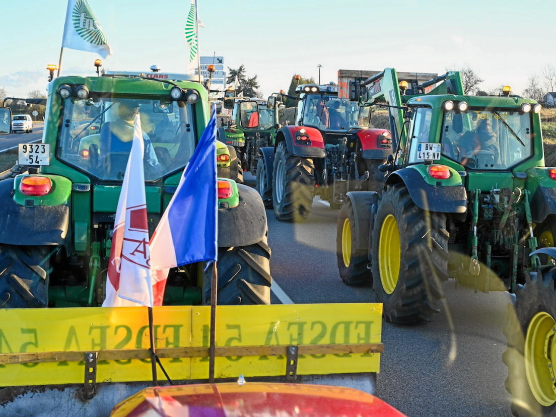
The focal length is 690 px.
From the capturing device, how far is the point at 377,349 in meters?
3.88

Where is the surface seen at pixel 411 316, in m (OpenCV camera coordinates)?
(1.29, 1.04, 6.68)

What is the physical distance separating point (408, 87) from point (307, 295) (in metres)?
4.68

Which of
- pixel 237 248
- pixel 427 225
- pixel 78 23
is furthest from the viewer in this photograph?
pixel 78 23

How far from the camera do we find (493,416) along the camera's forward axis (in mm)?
4798

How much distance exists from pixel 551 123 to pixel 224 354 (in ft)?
68.0

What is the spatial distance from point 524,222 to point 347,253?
2.55 metres

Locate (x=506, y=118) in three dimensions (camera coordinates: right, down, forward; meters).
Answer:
(2.39, -0.94, 7.24)

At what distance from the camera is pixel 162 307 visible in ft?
12.3

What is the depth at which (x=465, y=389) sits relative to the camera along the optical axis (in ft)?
17.2

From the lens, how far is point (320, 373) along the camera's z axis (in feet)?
12.6

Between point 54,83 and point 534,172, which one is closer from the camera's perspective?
point 54,83

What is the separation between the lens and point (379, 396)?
505 cm

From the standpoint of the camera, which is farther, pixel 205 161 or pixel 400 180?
pixel 400 180

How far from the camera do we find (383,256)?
7.58m

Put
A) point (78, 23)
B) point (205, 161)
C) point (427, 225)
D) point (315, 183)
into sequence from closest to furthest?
point (205, 161)
point (427, 225)
point (78, 23)
point (315, 183)

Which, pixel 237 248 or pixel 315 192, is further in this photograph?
pixel 315 192

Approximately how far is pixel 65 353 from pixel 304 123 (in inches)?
438

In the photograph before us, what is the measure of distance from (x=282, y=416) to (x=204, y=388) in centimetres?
38

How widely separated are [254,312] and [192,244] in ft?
1.89

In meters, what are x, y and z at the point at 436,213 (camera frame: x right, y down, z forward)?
(1.51, 0.05, 6.58)

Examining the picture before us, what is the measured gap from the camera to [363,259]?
323 inches

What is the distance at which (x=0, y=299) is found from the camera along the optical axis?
455 centimetres
